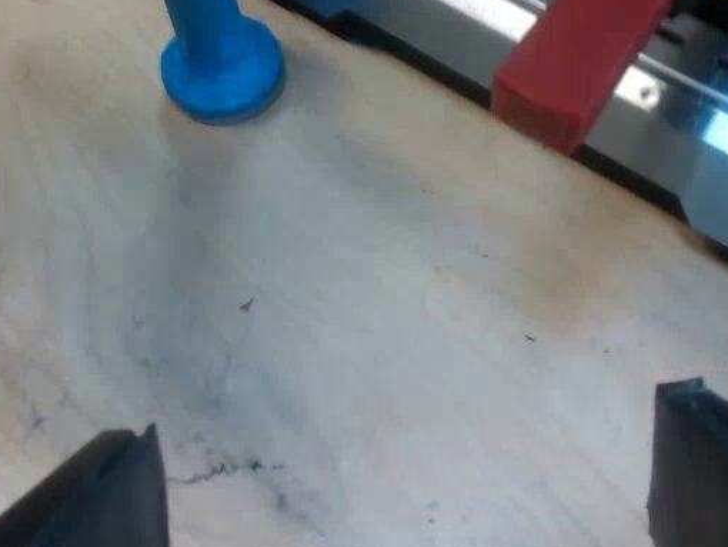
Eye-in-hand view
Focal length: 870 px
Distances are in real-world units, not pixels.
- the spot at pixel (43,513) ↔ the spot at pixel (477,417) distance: 226 mm
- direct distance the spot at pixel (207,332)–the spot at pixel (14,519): 238 mm
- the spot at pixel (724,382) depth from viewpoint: 299 mm
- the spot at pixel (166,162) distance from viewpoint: 359 mm
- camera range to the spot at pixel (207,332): 323 mm
